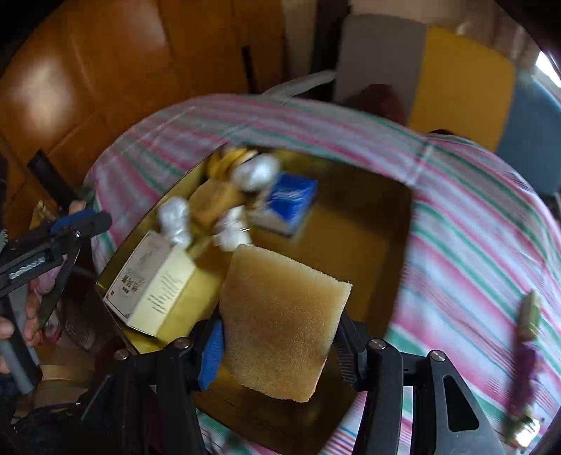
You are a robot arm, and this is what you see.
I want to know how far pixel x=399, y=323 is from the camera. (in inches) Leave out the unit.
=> 7.0
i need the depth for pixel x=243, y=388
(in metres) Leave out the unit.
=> 0.164
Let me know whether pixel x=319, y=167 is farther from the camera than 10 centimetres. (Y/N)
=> Y.
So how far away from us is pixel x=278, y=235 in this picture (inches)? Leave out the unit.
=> 9.8
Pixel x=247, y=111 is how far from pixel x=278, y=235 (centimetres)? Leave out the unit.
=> 40.5
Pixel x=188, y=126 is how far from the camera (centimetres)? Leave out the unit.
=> 48.0
